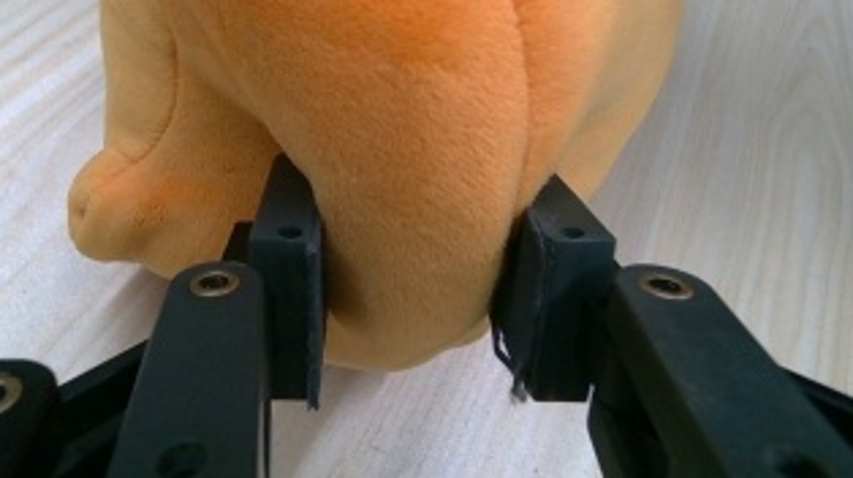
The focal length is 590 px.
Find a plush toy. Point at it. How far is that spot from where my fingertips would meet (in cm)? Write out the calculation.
Where the fingertips would meet: at (403, 202), depth ~ 11.4 cm
Plush toy: at (389, 42), depth ~ 6.8 cm
Forward = object depth - fingertip depth = 6.8 - 11.4 = -4.6 cm
Right of the fingertips ~ -0.5 cm
Down from the fingertips ~ -2.1 cm
Straight-line distance = sqrt(forward**2 + right**2 + down**2) = sqrt((-4.6)**2 + (-0.5)**2 + (-2.1)**2) = 5.1 cm
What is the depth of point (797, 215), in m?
0.209
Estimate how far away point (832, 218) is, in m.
0.213
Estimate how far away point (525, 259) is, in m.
0.081
